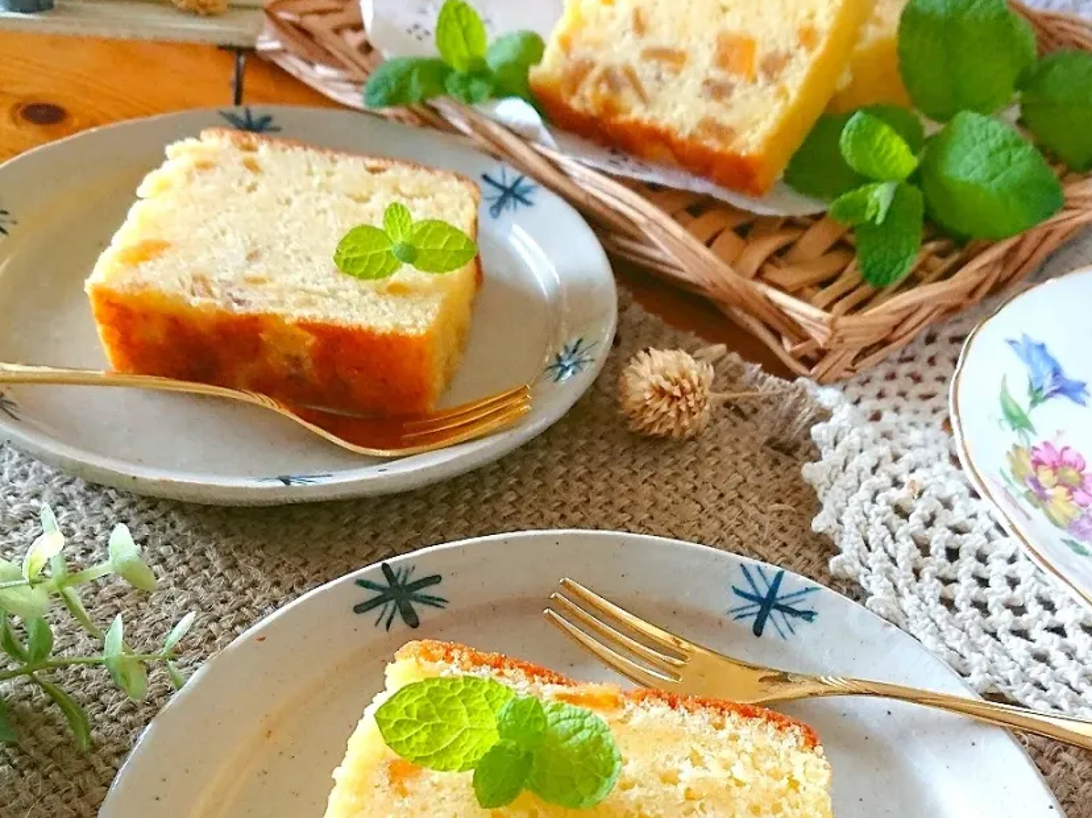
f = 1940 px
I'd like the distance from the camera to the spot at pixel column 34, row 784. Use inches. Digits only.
12.3
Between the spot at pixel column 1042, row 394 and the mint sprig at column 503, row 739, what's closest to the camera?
mint sprig at column 503, row 739
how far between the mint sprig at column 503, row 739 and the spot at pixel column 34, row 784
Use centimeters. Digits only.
8.1
